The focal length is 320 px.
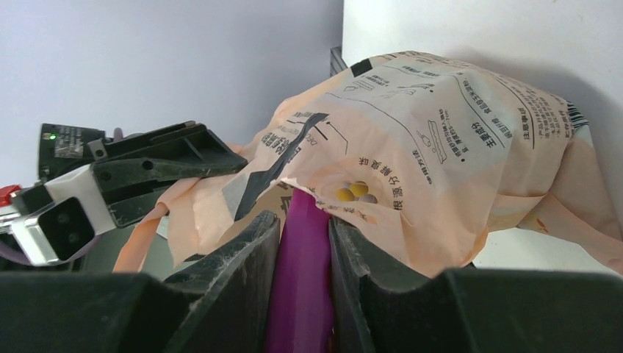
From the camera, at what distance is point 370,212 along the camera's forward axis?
0.467ft

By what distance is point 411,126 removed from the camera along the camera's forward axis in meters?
0.169

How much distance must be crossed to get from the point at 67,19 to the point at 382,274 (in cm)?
68.5

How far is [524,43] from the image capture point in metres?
0.223

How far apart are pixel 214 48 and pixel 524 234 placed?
0.597 meters

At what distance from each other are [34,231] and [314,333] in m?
0.238

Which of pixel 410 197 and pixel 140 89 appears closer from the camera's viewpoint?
pixel 410 197

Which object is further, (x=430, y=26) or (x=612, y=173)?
(x=430, y=26)

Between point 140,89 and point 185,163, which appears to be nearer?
point 185,163

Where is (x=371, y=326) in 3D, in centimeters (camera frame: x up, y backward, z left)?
(-2.6, -5.5, -1.1)

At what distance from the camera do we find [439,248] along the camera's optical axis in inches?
5.95

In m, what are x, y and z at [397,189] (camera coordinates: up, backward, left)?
(-0.007, -0.155, -0.043)

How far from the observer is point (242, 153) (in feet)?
0.894

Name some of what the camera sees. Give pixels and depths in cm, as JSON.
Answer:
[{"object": "magenta scoop", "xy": [303, 286], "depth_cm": 10.7}, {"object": "paper bag", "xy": [440, 140], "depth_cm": 16.8}]

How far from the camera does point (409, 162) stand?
15.8 cm

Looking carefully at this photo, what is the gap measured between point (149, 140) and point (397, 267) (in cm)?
26.0

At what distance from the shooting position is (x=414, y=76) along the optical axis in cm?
20.9

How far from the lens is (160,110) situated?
69.7 cm
